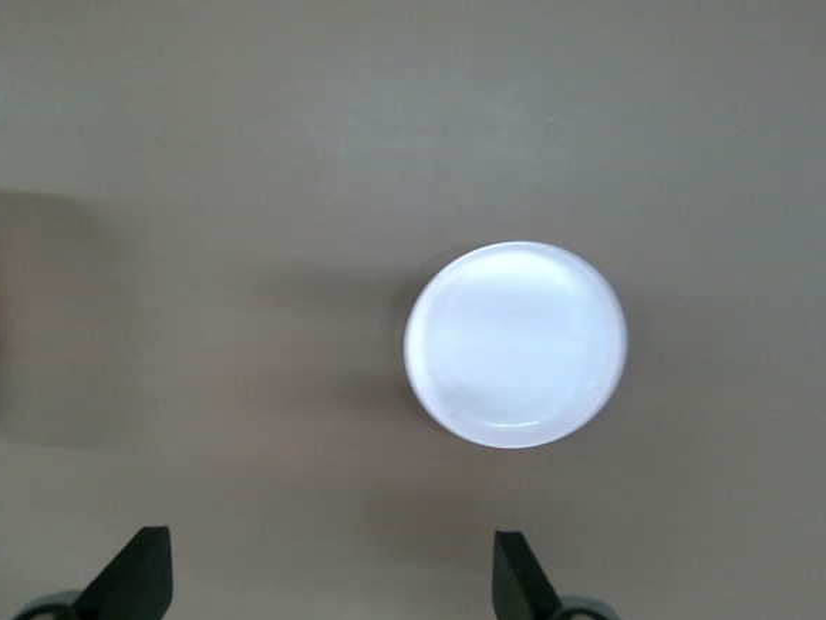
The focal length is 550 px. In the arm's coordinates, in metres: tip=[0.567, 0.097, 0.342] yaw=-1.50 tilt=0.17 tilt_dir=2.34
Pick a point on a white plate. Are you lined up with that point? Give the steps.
White plate: at (515, 347)
Where the gripper would land: (407, 327)
Offset right in the picture ≈ 0.095 m
Offset up in the picture ≈ -0.019 m
Picture right, in the arm's axes = (cos(yaw), sin(yaw)) = (cos(-1.50), sin(-1.50)) = (0.071, -0.997)
Picture up, in the arm's axes = (-sin(yaw), cos(yaw)) = (0.997, 0.071)
Move = offset right * picture right + offset up * picture up = 0.095 * (0.071, -0.997) + (-0.019) * (0.997, 0.071) = (-0.012, -0.096) m
Goal = tip + move = (0.567, 0.097) + (-0.012, -0.096) = (0.555, 0.001) m
Distance to move = sqrt((-0.012)^2 + (-0.096)^2) = 0.097 m
Lined up (within 0.02 m)? 0.097 >= 0.02, so no
